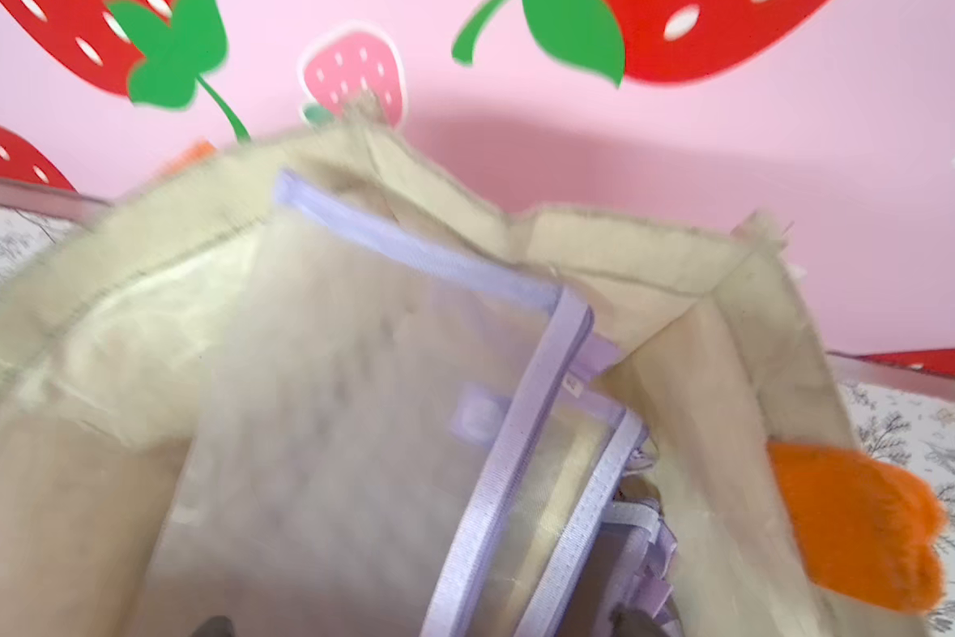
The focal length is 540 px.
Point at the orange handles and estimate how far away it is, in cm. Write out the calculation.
Location: (857, 528)
Edges: (831, 590), (876, 460)
Apparent size = sqrt((876 - 831)^2 + (590 - 460)^2) = 138 px
Physical size: about 3.8 cm
Depth = focal length * physical size / apparent size = 540 * 3.8 / 138 = 14.9 cm
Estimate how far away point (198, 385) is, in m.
0.270
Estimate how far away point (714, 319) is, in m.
0.175
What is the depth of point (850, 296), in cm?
36.9
